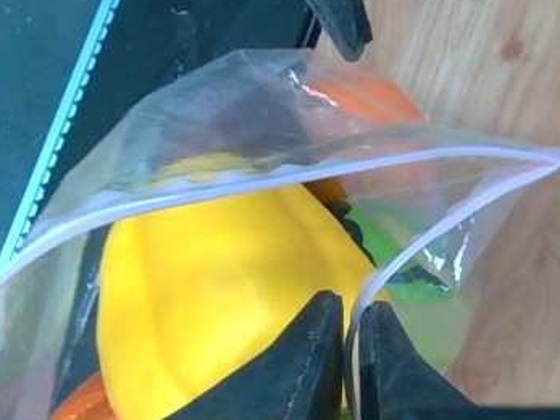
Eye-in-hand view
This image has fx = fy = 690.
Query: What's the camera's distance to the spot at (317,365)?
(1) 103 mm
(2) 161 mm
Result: (1)
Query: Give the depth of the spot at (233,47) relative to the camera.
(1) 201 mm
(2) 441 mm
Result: (2)
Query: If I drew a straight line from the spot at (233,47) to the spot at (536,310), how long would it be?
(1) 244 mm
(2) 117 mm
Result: (1)
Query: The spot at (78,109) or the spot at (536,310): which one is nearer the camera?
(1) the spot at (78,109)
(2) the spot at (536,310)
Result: (2)
